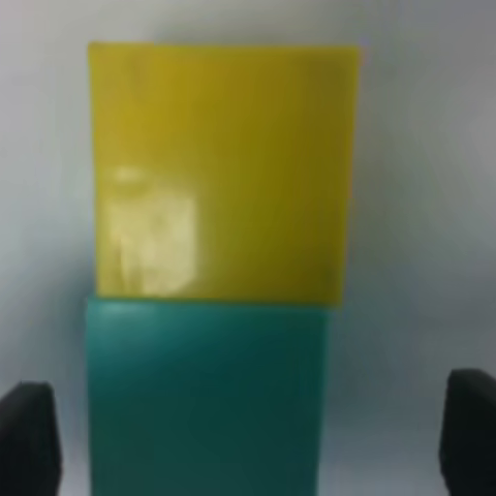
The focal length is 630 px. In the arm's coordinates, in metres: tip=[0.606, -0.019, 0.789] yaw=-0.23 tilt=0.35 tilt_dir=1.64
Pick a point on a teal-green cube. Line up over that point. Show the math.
Teal-green cube: pixel (205, 399)
Where the gripper would land: (235, 405)
Gap right in the image ≈ -0.005 m
Gap up in the image ≈ 0.004 m
Image right, in the arm's axes = (cos(yaw), sin(yaw)) = (cos(-0.23), sin(-0.23)) = (0.974, -0.228)
Image up, in the arm's axes = (-sin(yaw), cos(yaw)) = (0.228, 0.974)
Move = gap right · image right + gap up · image up = -0.005 · (0.974, -0.228) + 0.004 · (0.228, 0.974) = (-0.004, 0.005) m
Goal = tip + move = (0.606, -0.019) + (-0.004, 0.005) = (0.602, -0.014) m
Length of the move = √((-0.004)² + 0.005²) = 0.006 m
Already lined up (within 0.02 m)? 0.006 < 0.02, so yes
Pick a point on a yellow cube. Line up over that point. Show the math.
Yellow cube: pixel (225, 172)
Where the gripper would land: (235, 405)
Gap right in the image ≈ -0.002 m
Gap up in the image ≈ 0.043 m
Image right, in the arm's axes = (cos(yaw), sin(yaw)) = (cos(-0.23), sin(-0.23)) = (0.974, -0.228)
Image up, in the arm's axes = (-sin(yaw), cos(yaw)) = (0.228, 0.974)
Move = gap right · image right + gap up · image up = -0.002 · (0.974, -0.228) + 0.043 · (0.228, 0.974) = (0.008, 0.042) m
Goal = tip + move = (0.606, -0.019) + (0.008, 0.042) = (0.614, 0.023) m
Length of the move = √(0.008² + 0.042²) = 0.043 m
Already lined up (within 0.02 m)? 0.043 ≥ 0.02, so no
